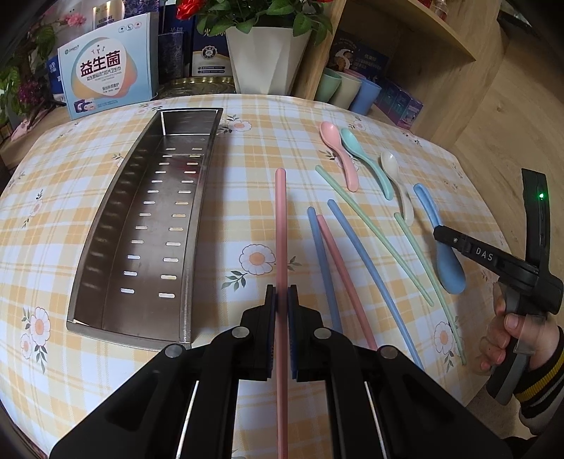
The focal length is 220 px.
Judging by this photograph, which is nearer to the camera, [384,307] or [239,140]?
[384,307]

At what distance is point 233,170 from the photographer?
0.798ft

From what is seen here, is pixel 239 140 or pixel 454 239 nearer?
pixel 454 239

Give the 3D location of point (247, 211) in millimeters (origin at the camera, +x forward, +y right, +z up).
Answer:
(214, -33, 23)

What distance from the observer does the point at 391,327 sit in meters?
0.173

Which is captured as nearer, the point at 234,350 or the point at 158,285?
the point at 234,350

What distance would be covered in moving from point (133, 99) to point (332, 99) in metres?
0.494

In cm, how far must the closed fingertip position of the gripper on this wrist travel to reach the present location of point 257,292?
4.5

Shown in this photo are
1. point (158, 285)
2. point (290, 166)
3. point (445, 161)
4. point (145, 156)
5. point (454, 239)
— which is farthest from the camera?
point (445, 161)

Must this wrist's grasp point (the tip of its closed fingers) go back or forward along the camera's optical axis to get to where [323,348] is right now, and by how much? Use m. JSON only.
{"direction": "back", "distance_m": 0.063}

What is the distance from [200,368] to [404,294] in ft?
0.686

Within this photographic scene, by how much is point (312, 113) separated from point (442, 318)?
0.395 m

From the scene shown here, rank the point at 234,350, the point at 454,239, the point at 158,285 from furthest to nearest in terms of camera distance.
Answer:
the point at 454,239
the point at 158,285
the point at 234,350

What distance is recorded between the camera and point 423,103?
489mm

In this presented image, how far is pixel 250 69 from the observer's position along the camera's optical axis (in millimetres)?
329

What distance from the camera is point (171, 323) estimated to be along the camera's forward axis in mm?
140

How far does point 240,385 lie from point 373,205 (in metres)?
0.248

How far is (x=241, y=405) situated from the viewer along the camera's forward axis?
0.386 ft

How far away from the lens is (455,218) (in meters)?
0.308

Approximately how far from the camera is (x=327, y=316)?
17.0cm

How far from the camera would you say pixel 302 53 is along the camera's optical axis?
1.070 ft

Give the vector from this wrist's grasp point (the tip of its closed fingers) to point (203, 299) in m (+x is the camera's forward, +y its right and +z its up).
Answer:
(0.027, -0.060, -0.016)

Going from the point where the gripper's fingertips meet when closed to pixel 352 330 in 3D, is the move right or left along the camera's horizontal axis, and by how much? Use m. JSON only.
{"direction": "right", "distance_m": 0.062}

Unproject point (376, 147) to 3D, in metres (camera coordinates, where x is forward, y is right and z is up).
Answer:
(0.367, 0.185, 0.169)

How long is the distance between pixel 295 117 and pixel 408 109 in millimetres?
438

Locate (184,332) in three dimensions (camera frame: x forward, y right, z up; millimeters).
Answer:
(107, -55, -56)
